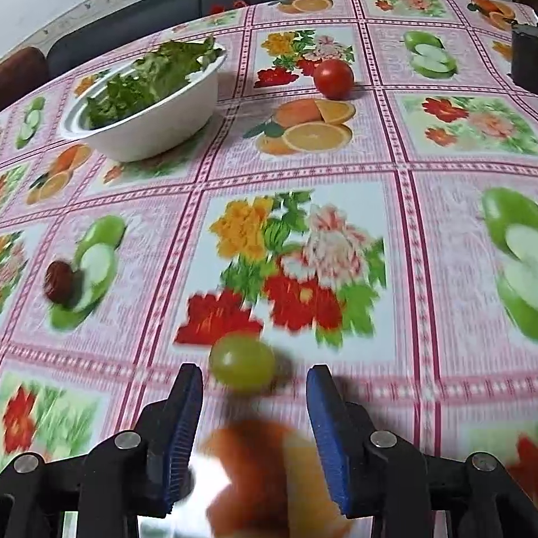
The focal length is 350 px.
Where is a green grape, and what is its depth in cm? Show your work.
Pixel: (240, 360)
Opposite edges: (210, 353), (274, 374)
Size in the image = sqrt((274 - 210)^2 + (374 - 353)^2) = 67 px
Real size ≈ 2.6 cm
Distance from the camera = focal length * real size / size in the image = 350 * 2.6 / 67 = 13.6 cm
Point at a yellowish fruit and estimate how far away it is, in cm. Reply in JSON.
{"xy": [335, 112], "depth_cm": 23.2}
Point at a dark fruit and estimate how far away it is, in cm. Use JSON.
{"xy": [58, 281], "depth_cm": 18.7}
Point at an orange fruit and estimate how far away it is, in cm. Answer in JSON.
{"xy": [316, 135], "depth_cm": 21.8}
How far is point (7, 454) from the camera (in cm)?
14.3
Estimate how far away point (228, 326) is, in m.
0.155
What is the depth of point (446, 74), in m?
0.235
